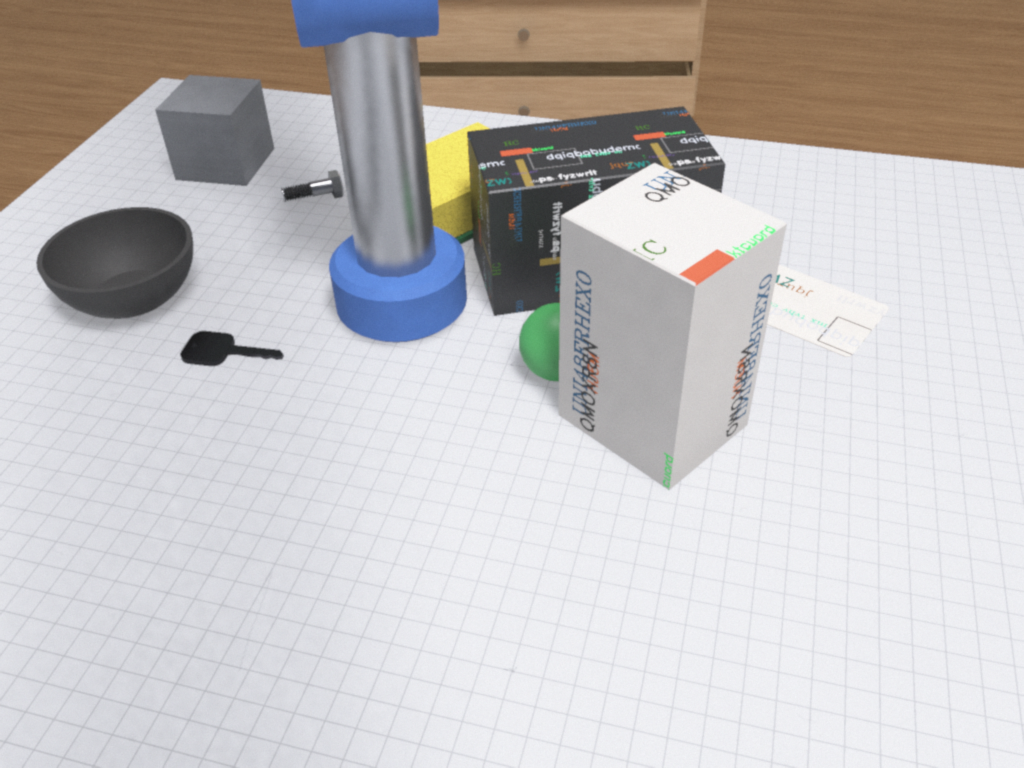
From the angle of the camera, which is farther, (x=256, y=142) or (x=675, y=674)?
(x=256, y=142)

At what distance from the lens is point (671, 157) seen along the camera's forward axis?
0.513 m

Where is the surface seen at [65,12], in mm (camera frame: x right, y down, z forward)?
(-1395, -1161, 3051)

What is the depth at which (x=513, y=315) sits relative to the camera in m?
0.546

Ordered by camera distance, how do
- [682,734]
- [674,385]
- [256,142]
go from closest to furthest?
[682,734]
[674,385]
[256,142]

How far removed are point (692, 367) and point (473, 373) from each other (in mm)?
144

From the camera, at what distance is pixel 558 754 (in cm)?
35.5

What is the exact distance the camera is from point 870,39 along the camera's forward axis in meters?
2.769

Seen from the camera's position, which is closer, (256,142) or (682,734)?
(682,734)

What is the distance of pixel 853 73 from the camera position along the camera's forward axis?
261.1 cm

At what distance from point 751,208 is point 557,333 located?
115 millimetres

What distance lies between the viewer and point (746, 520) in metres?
0.434

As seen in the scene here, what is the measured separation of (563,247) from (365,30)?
5.07 inches

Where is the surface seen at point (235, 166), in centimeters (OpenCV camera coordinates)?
(-18.3, -14.4, 64.7)

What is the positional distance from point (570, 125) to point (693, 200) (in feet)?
0.499

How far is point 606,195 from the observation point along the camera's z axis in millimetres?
417

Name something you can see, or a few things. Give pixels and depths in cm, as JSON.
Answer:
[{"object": "card", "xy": [822, 312], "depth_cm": 54.0}, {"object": "bolt", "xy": [316, 188], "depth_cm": 63.2}]

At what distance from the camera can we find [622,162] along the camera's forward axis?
0.510 meters
